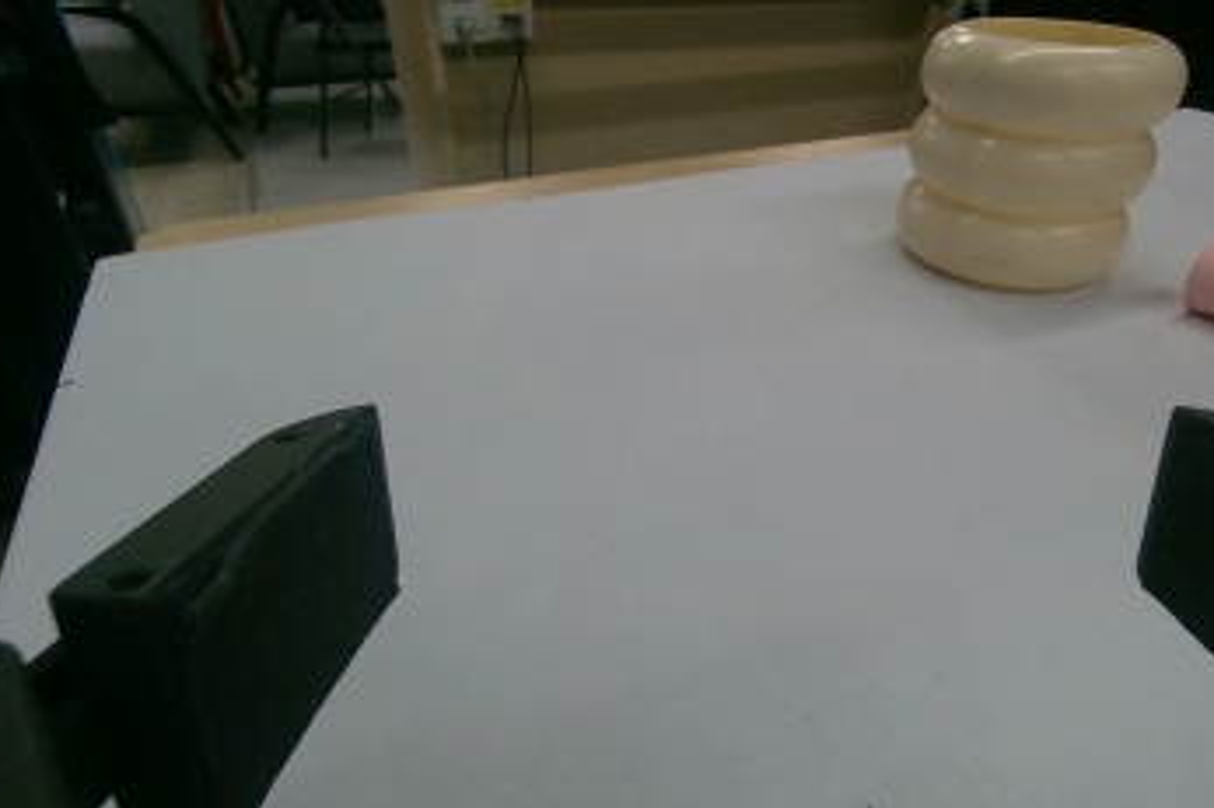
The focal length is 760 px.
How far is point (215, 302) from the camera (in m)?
0.32
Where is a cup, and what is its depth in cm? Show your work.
Location: (1047, 89)
Edge pixels: (911, 132), (1152, 172)
Span in pixels = sqrt((1152 - 911)**2 + (172 - 132)**2) = 244 px
True span ~ 10.1 cm
Distance = focal length * true span / span in pixels = 760 * 10.1 / 244 = 31.5 cm
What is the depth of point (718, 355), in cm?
28.9
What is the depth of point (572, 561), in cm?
19.8
